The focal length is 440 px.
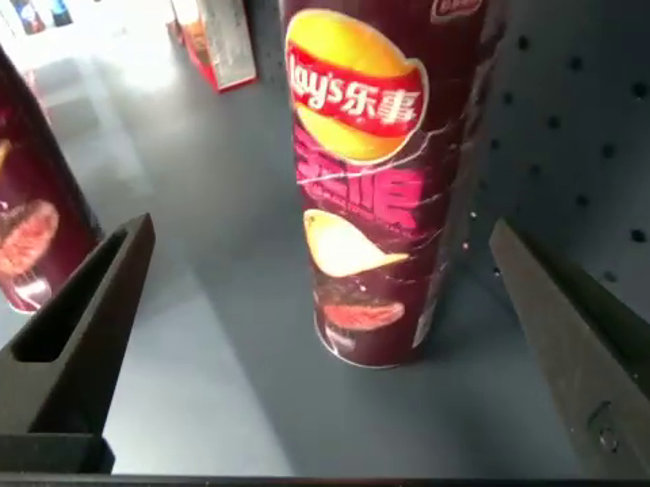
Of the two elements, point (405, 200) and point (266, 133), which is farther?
point (266, 133)

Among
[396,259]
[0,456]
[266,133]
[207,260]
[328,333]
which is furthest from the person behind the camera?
[266,133]

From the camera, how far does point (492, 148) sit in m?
0.228

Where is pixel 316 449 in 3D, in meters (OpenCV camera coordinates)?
(-0.005, 0.106, 0.227)

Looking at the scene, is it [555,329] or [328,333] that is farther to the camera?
[328,333]

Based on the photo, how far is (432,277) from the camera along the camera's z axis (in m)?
0.192

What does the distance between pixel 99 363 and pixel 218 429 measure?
0.170 meters

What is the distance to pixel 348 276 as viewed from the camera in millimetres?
195

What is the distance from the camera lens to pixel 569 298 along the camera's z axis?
93mm

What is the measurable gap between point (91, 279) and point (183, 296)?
0.207m

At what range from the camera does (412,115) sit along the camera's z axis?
13.1 centimetres

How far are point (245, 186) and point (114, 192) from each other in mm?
114

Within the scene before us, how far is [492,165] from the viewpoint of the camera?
23.3cm

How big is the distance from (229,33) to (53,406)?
431mm

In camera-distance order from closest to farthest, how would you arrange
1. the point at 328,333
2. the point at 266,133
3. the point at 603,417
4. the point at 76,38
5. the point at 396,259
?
the point at 603,417 → the point at 396,259 → the point at 328,333 → the point at 266,133 → the point at 76,38

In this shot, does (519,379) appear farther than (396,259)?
Yes

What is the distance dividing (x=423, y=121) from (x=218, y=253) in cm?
21.4

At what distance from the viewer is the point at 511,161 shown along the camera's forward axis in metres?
0.222

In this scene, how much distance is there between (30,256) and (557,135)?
0.258 meters

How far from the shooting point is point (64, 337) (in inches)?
3.23

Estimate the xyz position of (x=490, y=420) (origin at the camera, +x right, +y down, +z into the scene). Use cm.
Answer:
(8.5, 9.1, 23.3)

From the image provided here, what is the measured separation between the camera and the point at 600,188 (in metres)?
0.192

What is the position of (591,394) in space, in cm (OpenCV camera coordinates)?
(4.9, 2.8, 8.5)
